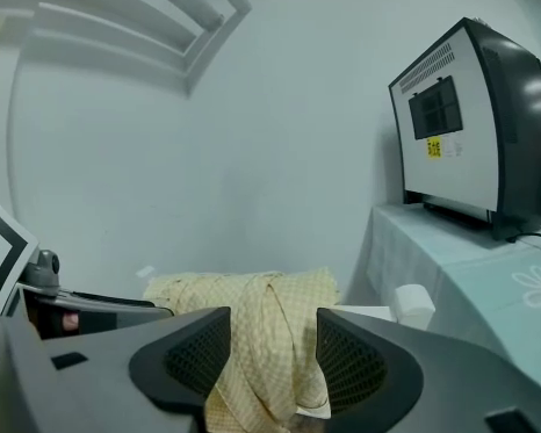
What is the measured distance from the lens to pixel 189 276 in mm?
204

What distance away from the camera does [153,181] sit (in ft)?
2.424

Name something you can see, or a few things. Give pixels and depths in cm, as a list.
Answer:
- garment (271, 282): 15.5 cm

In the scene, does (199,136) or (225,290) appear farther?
(199,136)

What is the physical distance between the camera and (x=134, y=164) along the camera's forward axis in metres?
0.647

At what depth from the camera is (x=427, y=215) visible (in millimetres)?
482

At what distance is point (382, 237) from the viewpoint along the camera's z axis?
0.622 meters

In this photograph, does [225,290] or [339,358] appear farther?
[225,290]

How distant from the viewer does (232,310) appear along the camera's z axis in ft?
0.488

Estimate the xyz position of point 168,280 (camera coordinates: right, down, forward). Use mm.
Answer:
(-135, 84, 205)

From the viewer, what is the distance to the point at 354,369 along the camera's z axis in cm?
5.4

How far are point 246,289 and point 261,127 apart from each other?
87.7 centimetres

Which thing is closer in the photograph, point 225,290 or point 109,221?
point 225,290

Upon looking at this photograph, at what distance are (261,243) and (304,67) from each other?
3.159 ft

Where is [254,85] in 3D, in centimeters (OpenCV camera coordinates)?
(-8.2, -69.5, 81.0)

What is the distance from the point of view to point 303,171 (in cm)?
84.5

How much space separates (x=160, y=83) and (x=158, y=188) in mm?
630

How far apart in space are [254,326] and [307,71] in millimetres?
1009
